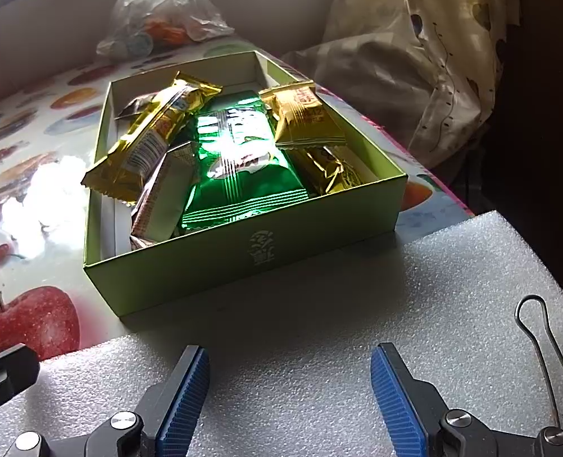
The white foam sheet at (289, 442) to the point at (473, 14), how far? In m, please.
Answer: approximately 0.656 m
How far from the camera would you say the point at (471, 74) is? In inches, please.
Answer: approximately 19.5 in
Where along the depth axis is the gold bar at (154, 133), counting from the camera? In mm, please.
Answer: approximately 178 mm
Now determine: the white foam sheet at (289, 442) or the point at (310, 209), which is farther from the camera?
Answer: the point at (310, 209)
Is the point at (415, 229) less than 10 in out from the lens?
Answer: yes
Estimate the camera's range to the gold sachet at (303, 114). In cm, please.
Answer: approximately 18.1 cm
